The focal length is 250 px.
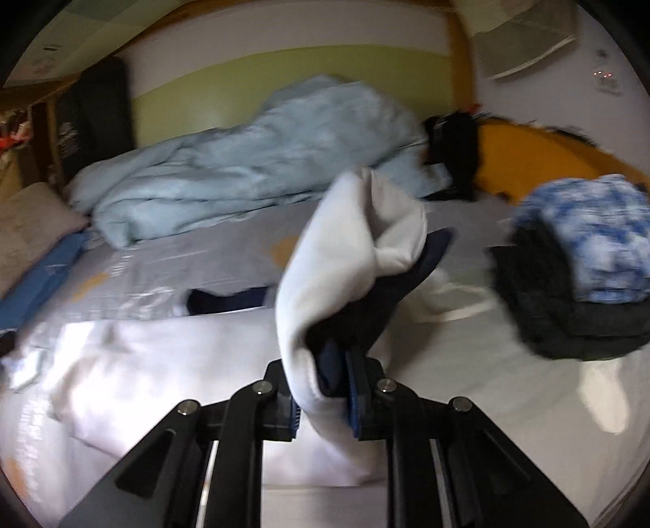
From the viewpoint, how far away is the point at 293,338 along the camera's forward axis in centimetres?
8.8

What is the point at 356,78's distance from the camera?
0.77 meters

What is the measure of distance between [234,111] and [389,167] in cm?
66.0

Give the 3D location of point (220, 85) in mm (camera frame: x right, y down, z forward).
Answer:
(-402, -744, 707)

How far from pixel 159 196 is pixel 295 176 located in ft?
1.25

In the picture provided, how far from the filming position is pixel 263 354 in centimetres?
22.7

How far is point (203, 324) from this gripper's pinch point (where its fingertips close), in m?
0.20

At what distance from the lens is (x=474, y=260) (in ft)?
1.19

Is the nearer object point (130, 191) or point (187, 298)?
point (187, 298)

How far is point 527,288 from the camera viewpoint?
20.3 centimetres

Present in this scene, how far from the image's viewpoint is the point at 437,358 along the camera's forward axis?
235mm

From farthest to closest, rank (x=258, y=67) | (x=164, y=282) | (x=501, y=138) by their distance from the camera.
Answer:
(x=258, y=67) > (x=501, y=138) > (x=164, y=282)

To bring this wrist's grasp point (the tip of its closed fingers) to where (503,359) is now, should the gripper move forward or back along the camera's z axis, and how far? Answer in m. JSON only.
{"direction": "forward", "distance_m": 0.079}

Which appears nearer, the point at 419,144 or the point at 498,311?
the point at 498,311

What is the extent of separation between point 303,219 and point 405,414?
53.6 centimetres

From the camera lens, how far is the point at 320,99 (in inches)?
21.22

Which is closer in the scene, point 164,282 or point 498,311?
point 498,311

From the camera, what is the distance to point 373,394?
7.4 centimetres

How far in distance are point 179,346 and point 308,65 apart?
102.3 centimetres

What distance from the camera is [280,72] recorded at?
721mm

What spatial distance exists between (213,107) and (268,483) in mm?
1097

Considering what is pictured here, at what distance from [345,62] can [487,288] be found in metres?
0.97

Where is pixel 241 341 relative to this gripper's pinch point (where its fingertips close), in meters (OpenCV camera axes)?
(-0.085, 0.033, 0.113)

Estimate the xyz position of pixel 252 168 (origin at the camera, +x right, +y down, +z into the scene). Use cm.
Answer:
(-18.1, -27.3, 58.6)

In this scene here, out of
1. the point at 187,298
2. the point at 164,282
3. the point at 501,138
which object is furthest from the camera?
the point at 501,138

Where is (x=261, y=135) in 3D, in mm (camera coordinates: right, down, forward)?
(-171, -387, 603)

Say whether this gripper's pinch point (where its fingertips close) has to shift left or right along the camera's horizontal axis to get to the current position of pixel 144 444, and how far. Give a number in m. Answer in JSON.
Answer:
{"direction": "left", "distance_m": 0.051}
